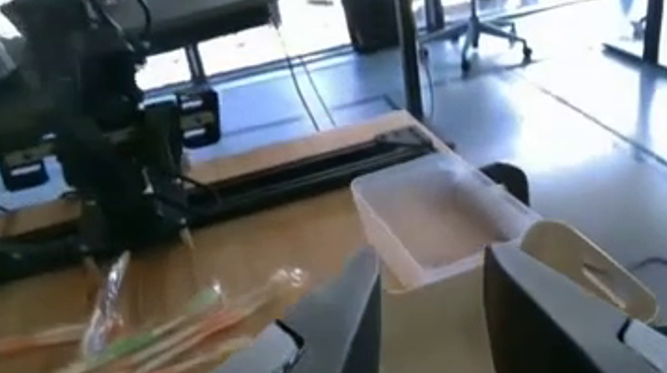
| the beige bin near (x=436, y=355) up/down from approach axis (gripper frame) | down: 10.5 in |
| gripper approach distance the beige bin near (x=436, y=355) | 12.4 in |
